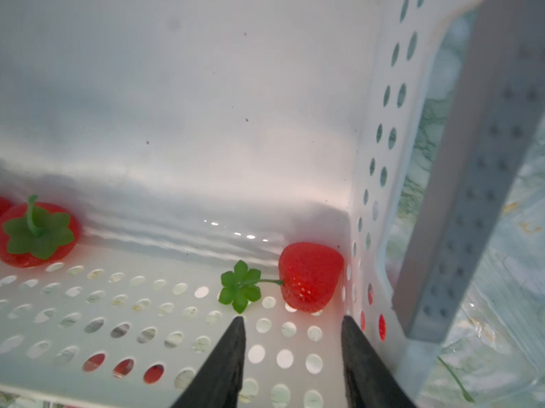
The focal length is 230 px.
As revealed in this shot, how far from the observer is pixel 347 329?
82 millimetres

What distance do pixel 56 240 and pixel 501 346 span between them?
0.320 meters

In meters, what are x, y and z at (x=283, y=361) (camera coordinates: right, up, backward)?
(0.006, -0.076, -0.119)

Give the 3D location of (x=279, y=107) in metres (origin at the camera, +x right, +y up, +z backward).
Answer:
(0.004, 0.050, -0.127)

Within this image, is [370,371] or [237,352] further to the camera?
[237,352]

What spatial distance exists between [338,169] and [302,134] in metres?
0.029

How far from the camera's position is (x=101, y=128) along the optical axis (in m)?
0.146

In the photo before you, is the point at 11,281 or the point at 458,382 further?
the point at 458,382

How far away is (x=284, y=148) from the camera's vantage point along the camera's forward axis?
0.440 feet

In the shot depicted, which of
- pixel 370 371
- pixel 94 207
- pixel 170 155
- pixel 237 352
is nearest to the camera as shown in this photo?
pixel 370 371

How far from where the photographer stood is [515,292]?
14.5 centimetres

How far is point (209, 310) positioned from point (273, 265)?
49 mm

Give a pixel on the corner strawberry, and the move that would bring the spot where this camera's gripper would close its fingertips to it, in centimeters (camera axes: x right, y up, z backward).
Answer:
(312, 275), offset (1.9, 1.0, -4.0)

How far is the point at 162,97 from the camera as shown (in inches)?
5.28

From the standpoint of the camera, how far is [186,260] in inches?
6.66

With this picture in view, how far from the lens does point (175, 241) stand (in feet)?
0.550

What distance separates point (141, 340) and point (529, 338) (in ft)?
0.837

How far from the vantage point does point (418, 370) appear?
6.1cm
